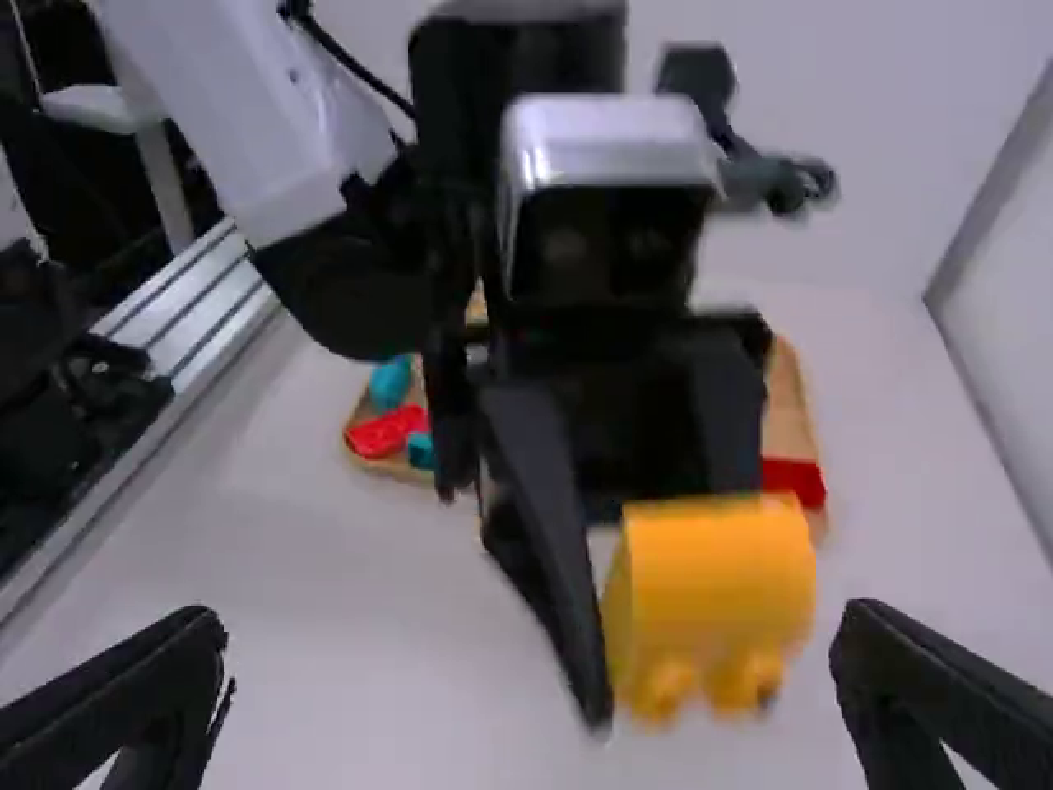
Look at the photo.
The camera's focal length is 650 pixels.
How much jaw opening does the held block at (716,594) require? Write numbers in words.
four centimetres
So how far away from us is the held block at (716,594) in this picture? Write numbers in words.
eleven centimetres
